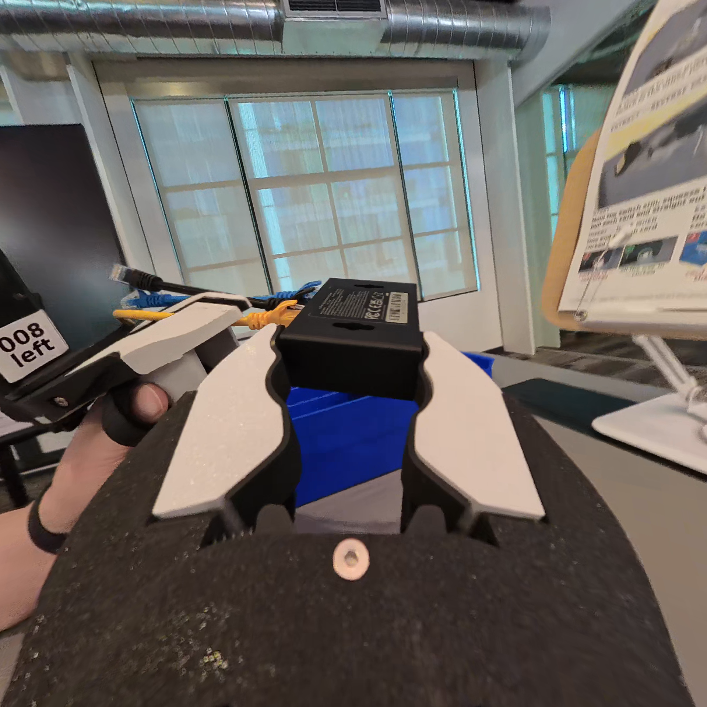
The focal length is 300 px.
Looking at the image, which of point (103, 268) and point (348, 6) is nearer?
point (103, 268)

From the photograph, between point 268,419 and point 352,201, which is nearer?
point 268,419

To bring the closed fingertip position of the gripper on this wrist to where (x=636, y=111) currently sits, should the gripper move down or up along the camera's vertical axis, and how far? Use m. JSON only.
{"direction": "up", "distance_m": 0.237}

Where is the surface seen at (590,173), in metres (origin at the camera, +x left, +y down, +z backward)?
(-0.274, -0.209, -0.343)

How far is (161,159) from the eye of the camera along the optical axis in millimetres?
2462

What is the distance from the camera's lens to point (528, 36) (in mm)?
2390

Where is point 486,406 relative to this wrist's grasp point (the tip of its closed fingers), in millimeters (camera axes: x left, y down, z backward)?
(-39, 25, 58)

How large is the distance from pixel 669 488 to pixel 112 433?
412mm

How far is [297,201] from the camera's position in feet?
9.183

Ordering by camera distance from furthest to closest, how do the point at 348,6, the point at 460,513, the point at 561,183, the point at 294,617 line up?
the point at 561,183, the point at 348,6, the point at 460,513, the point at 294,617

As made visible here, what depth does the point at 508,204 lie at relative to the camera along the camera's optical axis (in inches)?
118.17

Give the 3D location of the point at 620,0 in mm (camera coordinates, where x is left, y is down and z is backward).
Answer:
(-1754, -2319, -1951)

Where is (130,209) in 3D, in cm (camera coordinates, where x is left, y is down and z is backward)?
(172.7, -111.5, -229.4)

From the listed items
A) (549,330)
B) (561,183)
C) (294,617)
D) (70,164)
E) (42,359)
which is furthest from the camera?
(561,183)

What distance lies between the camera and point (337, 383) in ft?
0.381

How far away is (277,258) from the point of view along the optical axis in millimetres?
2811

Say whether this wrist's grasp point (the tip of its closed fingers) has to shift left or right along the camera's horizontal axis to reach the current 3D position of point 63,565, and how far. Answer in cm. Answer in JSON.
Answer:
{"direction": "left", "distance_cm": 4.9}

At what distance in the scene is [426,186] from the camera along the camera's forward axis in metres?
3.128

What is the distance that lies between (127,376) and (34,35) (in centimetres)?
287.9

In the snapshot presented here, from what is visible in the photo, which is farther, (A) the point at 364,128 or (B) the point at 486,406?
(A) the point at 364,128

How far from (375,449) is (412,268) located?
3.103 metres

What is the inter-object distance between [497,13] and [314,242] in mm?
2198

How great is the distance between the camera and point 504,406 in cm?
8.5

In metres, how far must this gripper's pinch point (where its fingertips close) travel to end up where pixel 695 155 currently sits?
0.353

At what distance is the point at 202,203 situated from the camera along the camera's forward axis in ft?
8.493

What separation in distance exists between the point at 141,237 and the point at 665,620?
310.8 cm

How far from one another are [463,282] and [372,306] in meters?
3.548
